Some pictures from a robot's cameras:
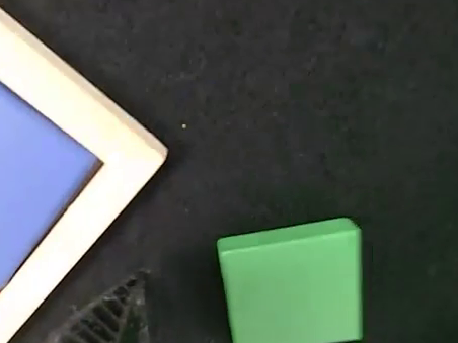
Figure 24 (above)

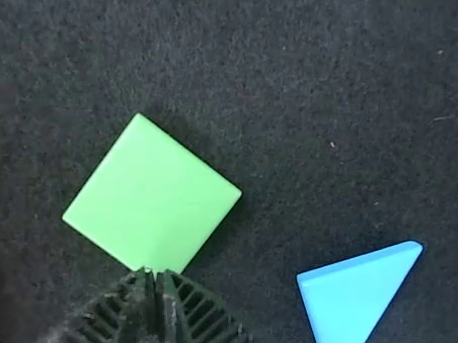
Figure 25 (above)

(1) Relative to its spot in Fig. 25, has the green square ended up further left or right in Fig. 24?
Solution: right
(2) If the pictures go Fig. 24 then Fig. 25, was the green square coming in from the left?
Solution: no
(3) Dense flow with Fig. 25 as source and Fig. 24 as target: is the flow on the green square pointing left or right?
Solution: right
